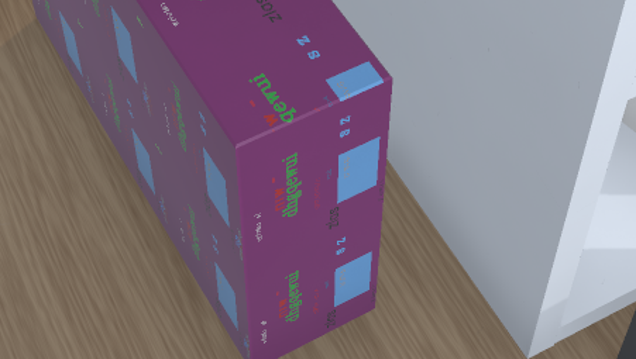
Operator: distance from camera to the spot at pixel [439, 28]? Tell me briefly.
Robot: Estimated at 19.2 in.
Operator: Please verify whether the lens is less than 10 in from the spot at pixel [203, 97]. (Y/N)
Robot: N
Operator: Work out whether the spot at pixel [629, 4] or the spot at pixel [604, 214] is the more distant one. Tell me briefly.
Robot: The farther one is the spot at pixel [604, 214].
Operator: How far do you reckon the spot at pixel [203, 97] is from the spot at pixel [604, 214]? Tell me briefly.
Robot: About 8.3 in.
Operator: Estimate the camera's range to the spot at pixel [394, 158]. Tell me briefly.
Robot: Its depth is about 23.0 in.
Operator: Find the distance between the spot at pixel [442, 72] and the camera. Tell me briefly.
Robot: 19.7 in, roughly.
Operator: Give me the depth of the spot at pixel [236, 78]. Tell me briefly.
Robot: 16.8 in.
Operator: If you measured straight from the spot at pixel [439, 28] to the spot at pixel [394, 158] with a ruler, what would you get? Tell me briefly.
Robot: Approximately 4.3 in.
